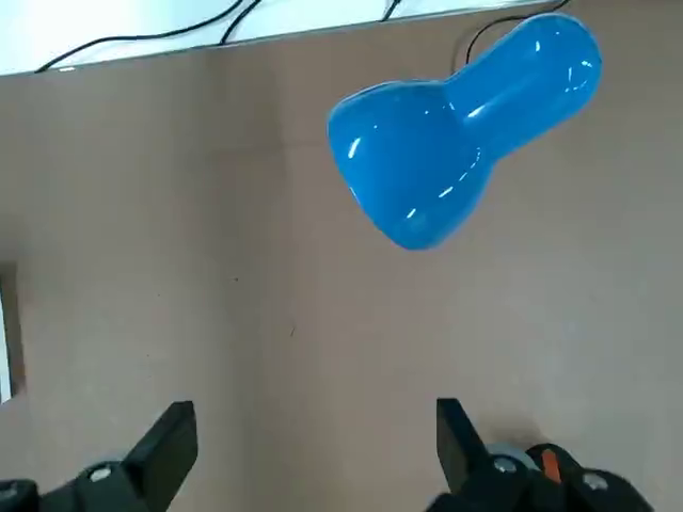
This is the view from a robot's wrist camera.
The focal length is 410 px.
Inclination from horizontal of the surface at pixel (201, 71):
0°
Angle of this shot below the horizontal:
88°
